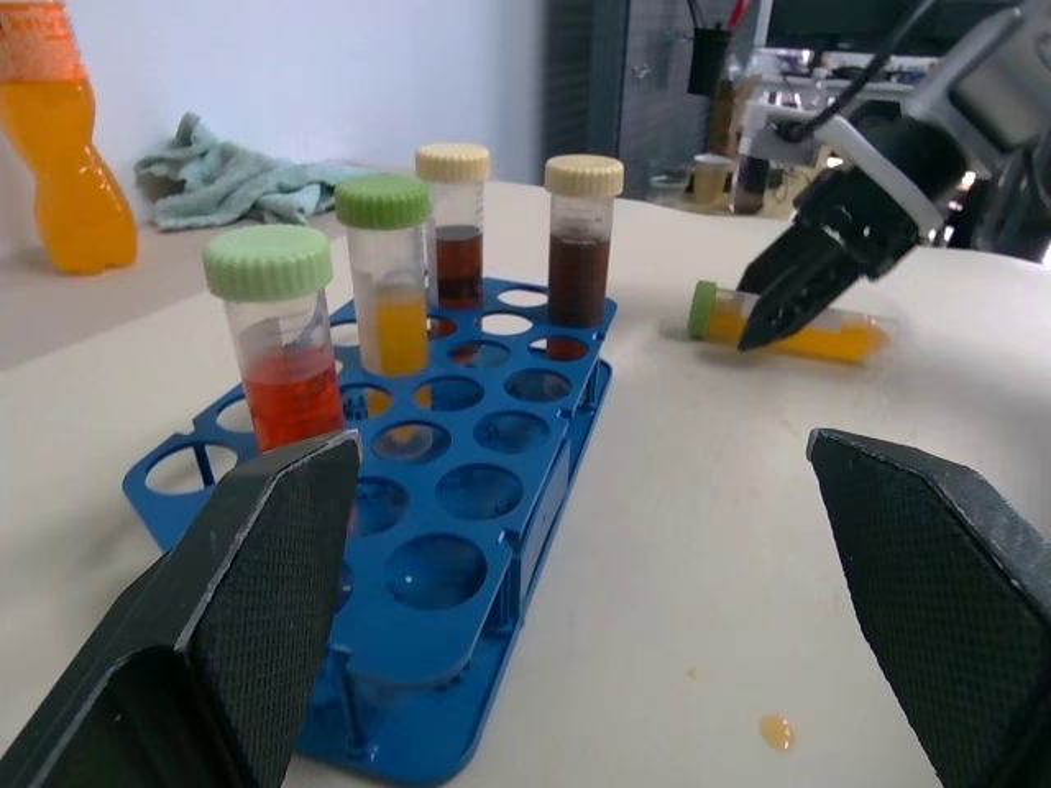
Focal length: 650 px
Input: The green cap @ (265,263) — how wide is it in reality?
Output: approx. 0.033 m
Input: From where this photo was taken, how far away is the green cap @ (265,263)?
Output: approx. 0.173 m
